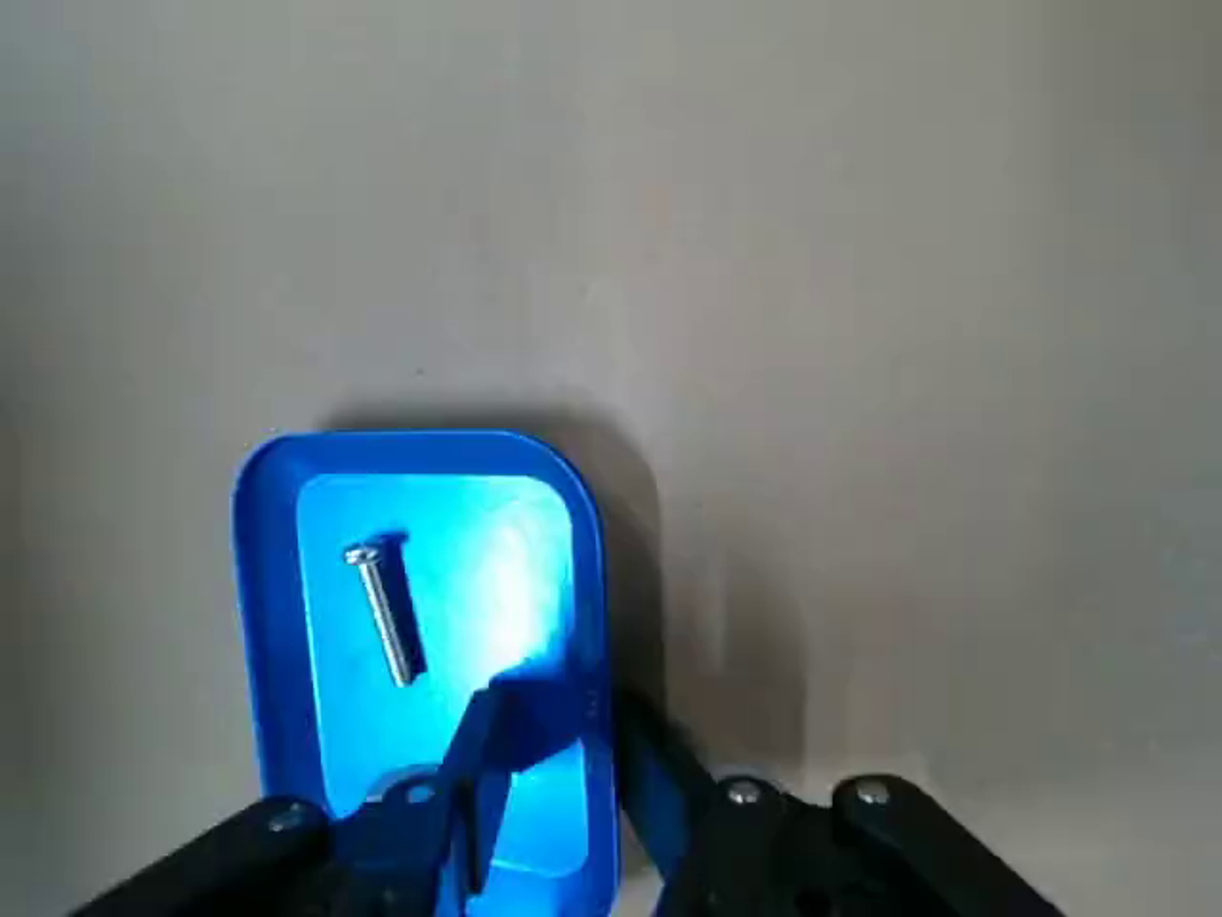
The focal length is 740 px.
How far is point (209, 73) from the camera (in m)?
0.167
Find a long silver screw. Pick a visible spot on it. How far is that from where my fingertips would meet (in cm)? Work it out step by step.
Where the fingertips would meet: at (573, 721), depth ≈ 15.6 cm
Long silver screw: at (367, 558), depth ≈ 15.8 cm
Forward = object depth - fingertip depth = 15.8 - 15.6 = 0.2 cm
Right of the fingertips ≈ -4.4 cm
Down from the fingertips ≈ -3.4 cm
Distance = sqrt(forward^2 + right^2 + down^2) = sqrt(0.2^2 + (-4.4)^2 + (-3.4)^2) = 5.6 cm
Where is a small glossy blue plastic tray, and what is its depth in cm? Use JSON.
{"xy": [493, 516], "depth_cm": 15.4}
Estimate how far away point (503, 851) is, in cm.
16.3
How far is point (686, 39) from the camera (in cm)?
13.0
